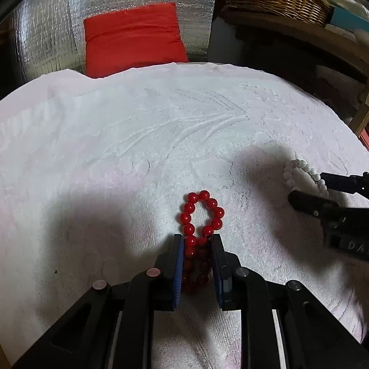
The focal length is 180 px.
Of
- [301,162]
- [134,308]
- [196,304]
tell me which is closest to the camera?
[134,308]

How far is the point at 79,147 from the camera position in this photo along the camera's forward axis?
0.188 meters

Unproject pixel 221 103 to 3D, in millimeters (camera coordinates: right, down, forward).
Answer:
(57, -130, 252)

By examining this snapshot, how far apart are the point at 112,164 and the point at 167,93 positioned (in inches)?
7.09

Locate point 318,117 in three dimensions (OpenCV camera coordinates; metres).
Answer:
(0.300, -0.160, 0.286)

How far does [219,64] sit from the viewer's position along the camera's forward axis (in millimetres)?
446

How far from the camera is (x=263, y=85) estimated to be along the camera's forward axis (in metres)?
0.347

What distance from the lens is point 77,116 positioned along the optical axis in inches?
9.52

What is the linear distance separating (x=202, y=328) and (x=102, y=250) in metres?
0.094

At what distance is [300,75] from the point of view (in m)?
0.581

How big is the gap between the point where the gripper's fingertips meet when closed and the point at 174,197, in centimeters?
4.0

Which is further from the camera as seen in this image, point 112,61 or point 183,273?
point 112,61

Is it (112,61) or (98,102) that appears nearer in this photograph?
(98,102)

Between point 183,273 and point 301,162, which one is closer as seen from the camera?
point 183,273

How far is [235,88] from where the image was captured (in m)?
0.307

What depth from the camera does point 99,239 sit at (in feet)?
0.408

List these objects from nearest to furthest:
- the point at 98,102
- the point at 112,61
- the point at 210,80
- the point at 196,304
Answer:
1. the point at 196,304
2. the point at 98,102
3. the point at 210,80
4. the point at 112,61

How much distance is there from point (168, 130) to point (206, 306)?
0.182 meters

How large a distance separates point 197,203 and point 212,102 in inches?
7.35

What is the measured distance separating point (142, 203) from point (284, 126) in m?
0.236

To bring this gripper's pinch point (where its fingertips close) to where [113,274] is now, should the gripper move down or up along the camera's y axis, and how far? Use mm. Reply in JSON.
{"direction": "down", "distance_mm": 23}

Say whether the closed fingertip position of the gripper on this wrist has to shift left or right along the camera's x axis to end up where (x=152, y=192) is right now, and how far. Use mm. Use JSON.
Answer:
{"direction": "left", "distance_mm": 35}

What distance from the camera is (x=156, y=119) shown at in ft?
0.709

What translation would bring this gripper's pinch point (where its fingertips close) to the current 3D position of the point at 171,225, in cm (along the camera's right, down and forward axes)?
(-1.8, -1.0, 0.4)

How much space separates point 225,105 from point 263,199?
172mm

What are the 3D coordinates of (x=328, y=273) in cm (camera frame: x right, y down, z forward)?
(12.9, 7.9, 10.2)

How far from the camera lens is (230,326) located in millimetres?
87
